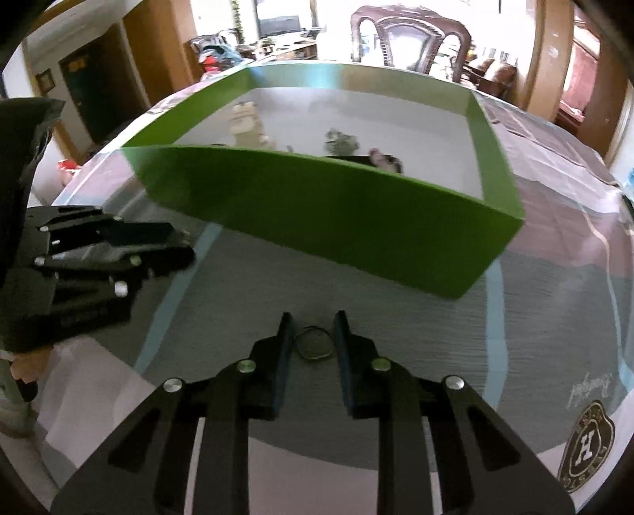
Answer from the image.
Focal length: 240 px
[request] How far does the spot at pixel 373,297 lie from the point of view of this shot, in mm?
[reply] 138 mm
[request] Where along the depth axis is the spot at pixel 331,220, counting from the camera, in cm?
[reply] 12.1 cm
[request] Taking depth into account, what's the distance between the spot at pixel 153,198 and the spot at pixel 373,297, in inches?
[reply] 8.3 in
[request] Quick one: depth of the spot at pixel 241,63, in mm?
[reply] 2141 mm
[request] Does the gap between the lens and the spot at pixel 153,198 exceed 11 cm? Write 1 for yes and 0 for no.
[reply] 1
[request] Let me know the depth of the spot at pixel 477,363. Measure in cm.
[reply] 10.8 cm
